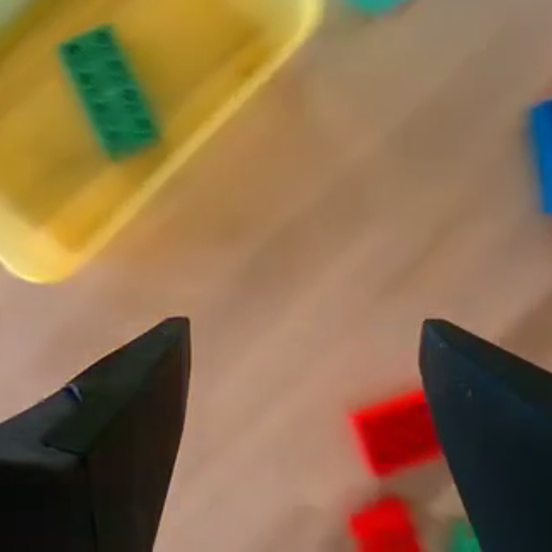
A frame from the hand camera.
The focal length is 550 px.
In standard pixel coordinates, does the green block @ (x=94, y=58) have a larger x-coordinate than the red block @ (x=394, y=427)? no
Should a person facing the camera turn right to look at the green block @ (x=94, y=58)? yes
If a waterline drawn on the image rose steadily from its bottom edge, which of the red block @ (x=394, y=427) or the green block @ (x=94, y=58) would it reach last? the green block
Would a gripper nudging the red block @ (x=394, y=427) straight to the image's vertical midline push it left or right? left
